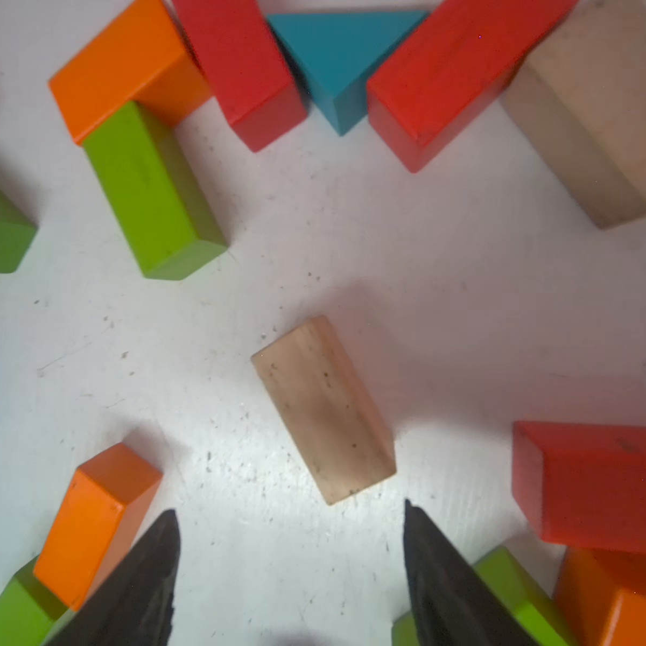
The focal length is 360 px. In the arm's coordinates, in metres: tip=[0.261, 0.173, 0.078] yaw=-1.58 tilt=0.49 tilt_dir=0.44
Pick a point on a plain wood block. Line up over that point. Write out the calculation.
Plain wood block: pixel (335, 425)
Spot straight below the gripper: (325, 464)
Offset right in the picture ~ 0.003 m
Offset up in the picture ~ 0.014 m
Picture right, in the arm's axes = (cos(yaw), sin(yaw)) = (cos(-1.58), sin(-1.58)) = (-0.009, -1.000)
Picture up, in the arm's axes = (-sin(yaw), cos(yaw)) = (1.000, -0.009)
Move = offset right * picture right + offset up * picture up = 0.003 * (-0.009, -1.000) + 0.014 * (1.000, -0.009) = (0.014, -0.003) m
Goal = tip + move = (0.261, 0.173) + (0.014, -0.003) = (0.275, 0.170) m
Length of the move = sqrt(0.014**2 + (-0.003)**2) = 0.014 m
Lined up already (within 0.02 m)? 0.014 < 0.02, so yes
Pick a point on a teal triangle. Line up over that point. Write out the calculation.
Teal triangle: pixel (338, 46)
Spot straight below the gripper: (325, 464)
Offset right in the picture ~ 0.005 m
Offset up in the picture ~ 0.140 m
Picture right, in the arm's axes = (cos(yaw), sin(yaw)) = (cos(-1.58), sin(-1.58)) = (-0.009, -1.000)
Picture up, in the arm's axes = (-sin(yaw), cos(yaw)) = (1.000, -0.009)
Move = offset right * picture right + offset up * picture up = 0.005 * (-0.009, -1.000) + 0.140 * (1.000, -0.009) = (0.140, -0.006) m
Goal = tip + move = (0.261, 0.173) + (0.140, -0.006) = (0.401, 0.167) m
Length of the move = sqrt(0.140**2 + (-0.006)**2) = 0.140 m
Lined up already (within 0.02 m)? 0.140 >= 0.02, so no
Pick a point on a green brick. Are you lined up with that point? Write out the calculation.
Green brick: pixel (159, 205)
Spot straight below the gripper: (325, 464)
Offset right in the picture ~ -0.067 m
Offset up in the picture ~ 0.092 m
Picture right, in the arm's axes = (cos(yaw), sin(yaw)) = (cos(-1.58), sin(-1.58)) = (-0.009, -1.000)
Picture up, in the arm's axes = (-sin(yaw), cos(yaw)) = (1.000, -0.009)
Move = offset right * picture right + offset up * picture up = -0.067 * (-0.009, -1.000) + 0.092 * (1.000, -0.009) = (0.093, 0.066) m
Goal = tip + move = (0.261, 0.173) + (0.093, 0.066) = (0.354, 0.239) m
Length of the move = sqrt(0.093**2 + 0.066**2) = 0.114 m
Lined up (within 0.02 m)? 0.114 >= 0.02, so no
